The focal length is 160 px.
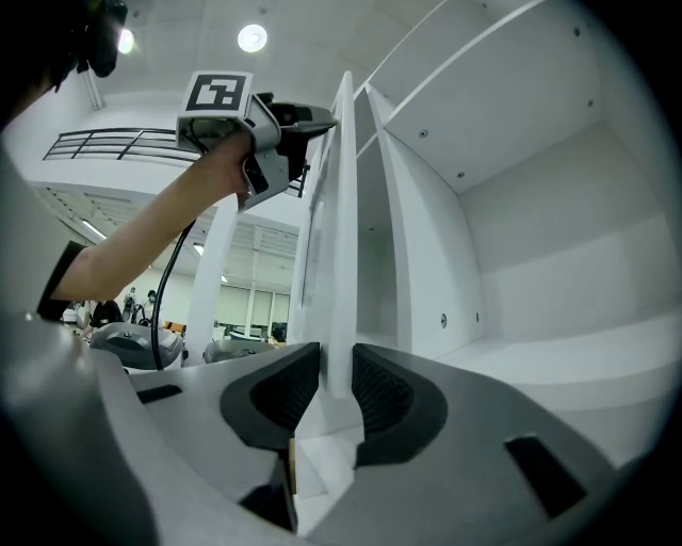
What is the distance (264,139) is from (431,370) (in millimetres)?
221

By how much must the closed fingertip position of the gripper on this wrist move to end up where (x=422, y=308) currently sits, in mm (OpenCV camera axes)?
(82, -18, 24)

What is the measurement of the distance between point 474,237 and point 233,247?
3.297 meters

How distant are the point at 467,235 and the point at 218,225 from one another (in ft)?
6.519

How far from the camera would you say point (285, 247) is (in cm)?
271.3

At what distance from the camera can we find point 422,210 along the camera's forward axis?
0.176 m

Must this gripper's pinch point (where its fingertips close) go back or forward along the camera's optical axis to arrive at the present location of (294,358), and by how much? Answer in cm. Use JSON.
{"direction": "back", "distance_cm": 2.2}

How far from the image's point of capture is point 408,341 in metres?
0.116

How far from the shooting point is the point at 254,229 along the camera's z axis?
2170 millimetres

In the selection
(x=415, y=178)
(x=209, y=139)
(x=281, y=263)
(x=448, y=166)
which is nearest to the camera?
(x=209, y=139)

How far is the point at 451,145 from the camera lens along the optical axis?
0.198 metres

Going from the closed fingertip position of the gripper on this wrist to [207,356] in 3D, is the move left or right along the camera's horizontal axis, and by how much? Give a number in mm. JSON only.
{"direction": "left", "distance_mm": 731}

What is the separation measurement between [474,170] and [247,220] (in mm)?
2109

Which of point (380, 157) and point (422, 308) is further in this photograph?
point (380, 157)

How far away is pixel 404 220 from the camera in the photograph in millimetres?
149

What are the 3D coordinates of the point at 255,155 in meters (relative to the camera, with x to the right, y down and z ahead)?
(-0.084, -0.117, 0.136)

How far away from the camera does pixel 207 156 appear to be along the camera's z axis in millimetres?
124

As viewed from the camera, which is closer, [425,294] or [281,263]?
[425,294]

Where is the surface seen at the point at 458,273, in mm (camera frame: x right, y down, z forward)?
(166, 6, 191)

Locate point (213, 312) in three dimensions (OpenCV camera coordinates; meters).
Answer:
(-1.174, 0.418, 1.289)

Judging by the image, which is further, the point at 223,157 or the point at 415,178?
the point at 415,178

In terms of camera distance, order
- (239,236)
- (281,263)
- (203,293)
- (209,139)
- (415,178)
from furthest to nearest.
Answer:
(281,263)
(239,236)
(203,293)
(415,178)
(209,139)

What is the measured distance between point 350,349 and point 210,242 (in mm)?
1870

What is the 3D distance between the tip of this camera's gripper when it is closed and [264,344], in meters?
1.062

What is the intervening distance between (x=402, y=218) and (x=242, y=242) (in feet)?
9.640

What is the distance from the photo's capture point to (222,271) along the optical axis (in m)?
1.459

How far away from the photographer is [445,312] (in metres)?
0.151
